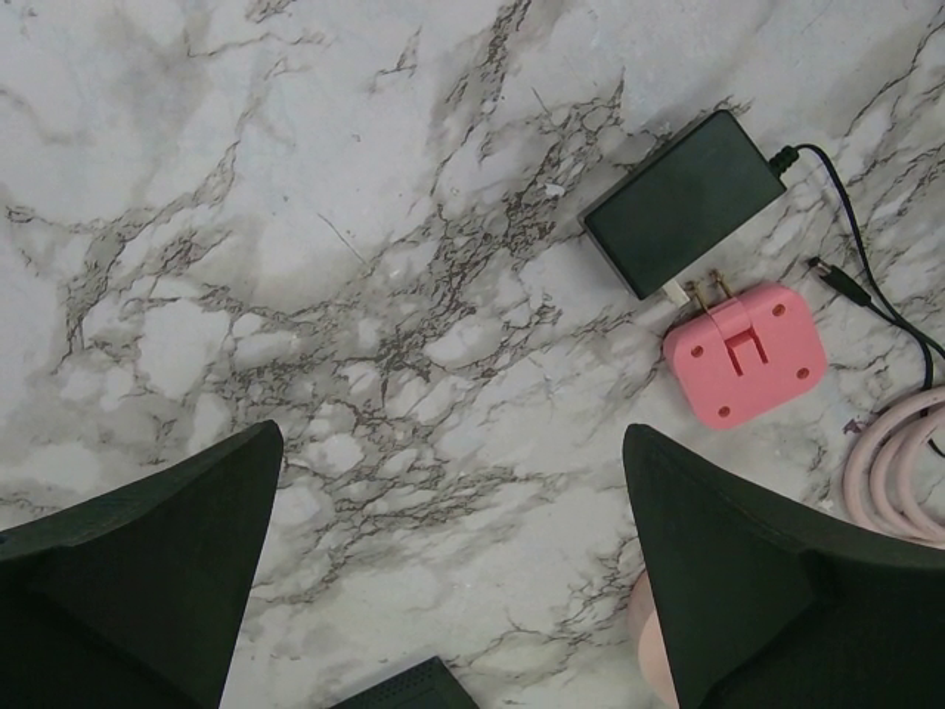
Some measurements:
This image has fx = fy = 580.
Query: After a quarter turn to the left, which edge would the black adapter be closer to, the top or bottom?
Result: Top.
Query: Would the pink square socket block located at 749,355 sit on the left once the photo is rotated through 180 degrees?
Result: Yes.
